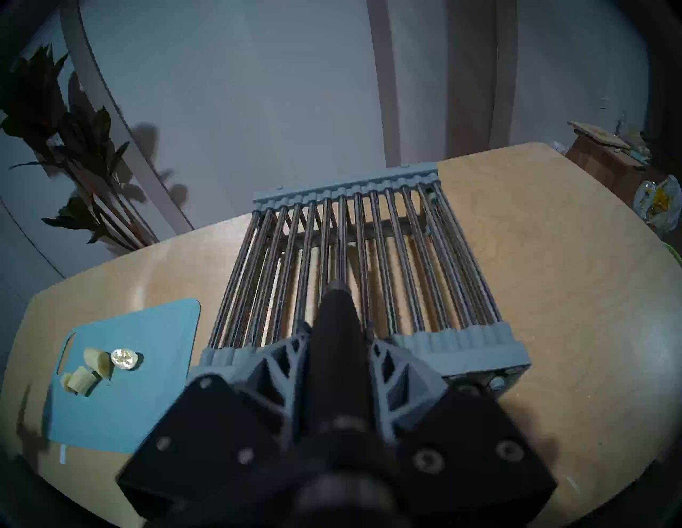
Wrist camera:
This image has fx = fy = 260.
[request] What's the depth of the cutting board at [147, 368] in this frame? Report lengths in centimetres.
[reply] 27.5 centimetres.
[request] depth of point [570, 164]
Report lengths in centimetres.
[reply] 37.4 centimetres.
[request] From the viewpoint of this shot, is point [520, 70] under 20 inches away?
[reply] Nope.
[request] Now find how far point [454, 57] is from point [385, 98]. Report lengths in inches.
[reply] 18.0 inches.
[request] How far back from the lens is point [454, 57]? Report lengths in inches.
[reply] 48.9 inches.
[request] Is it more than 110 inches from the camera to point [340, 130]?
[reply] Nope.
